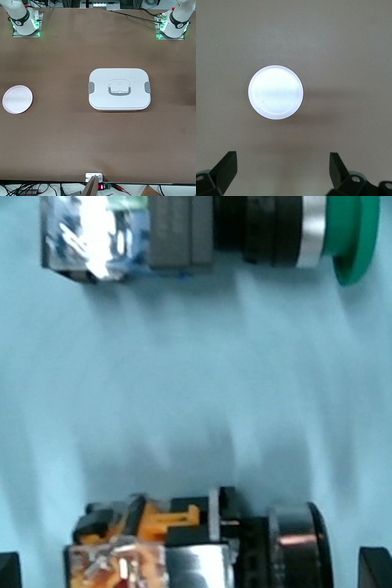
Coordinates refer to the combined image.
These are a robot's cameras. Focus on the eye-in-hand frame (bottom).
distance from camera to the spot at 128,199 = 13.0 cm
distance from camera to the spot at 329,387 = 16.8 cm
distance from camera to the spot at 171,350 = 16.5 cm
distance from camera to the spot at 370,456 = 17.3 cm
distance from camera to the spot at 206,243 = 13.0 cm
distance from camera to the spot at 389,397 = 16.9 cm
